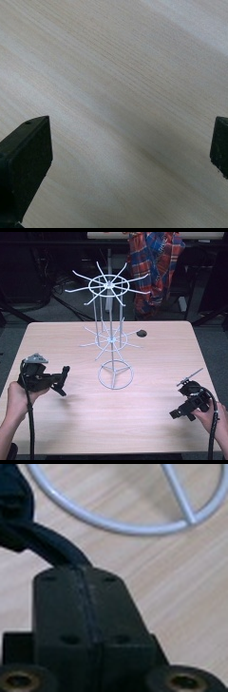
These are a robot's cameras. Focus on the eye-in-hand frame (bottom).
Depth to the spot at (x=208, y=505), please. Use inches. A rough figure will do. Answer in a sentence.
In this image, the depth of the spot at (x=208, y=505) is roughly 12 in.
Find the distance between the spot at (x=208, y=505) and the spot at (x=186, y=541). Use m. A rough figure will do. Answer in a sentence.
The direct distance between the spot at (x=208, y=505) and the spot at (x=186, y=541) works out to 0.03 m.
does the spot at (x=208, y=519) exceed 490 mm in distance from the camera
no
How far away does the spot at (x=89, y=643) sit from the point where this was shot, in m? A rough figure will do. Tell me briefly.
The spot at (x=89, y=643) sits 0.09 m from the camera.
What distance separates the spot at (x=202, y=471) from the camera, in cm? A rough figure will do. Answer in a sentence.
Measured from the camera, the spot at (x=202, y=471) is 34 cm away.
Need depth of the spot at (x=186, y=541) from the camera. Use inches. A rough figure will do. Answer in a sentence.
The spot at (x=186, y=541) lies at roughly 12 in from the camera.
